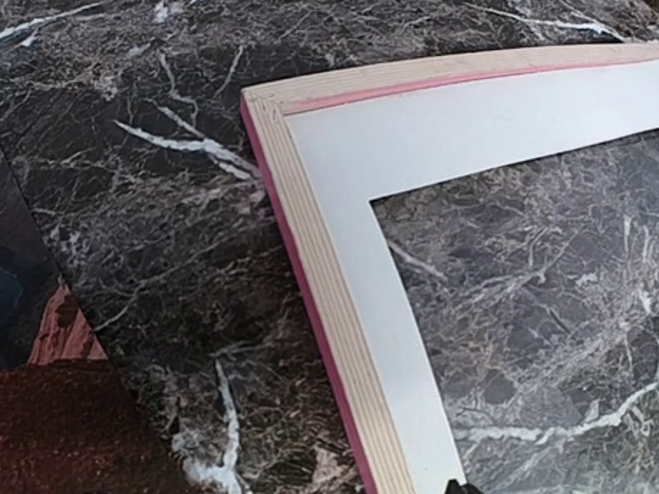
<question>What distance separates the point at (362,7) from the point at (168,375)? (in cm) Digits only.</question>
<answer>22.5</answer>
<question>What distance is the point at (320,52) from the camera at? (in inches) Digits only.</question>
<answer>9.8</answer>
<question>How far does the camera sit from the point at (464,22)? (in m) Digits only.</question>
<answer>0.280</answer>
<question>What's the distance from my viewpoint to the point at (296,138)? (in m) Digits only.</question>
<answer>0.225</answer>
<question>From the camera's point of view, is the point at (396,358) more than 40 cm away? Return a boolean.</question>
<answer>false</answer>
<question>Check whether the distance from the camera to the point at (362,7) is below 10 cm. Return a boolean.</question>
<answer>false</answer>
